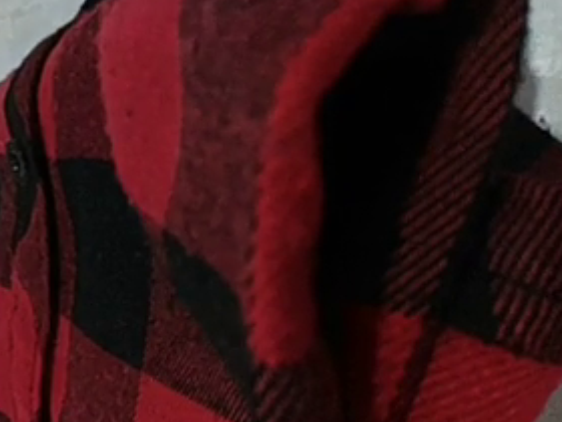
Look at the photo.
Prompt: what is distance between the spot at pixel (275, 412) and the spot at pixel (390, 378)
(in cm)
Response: 1.2 cm.

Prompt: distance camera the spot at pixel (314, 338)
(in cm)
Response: 6.5 cm.

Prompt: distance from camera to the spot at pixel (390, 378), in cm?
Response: 6.5 cm.

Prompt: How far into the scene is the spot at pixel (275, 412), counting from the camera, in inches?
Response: 2.6 in.

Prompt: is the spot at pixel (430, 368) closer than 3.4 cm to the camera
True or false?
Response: False.

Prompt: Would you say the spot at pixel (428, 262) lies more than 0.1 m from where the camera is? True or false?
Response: False.

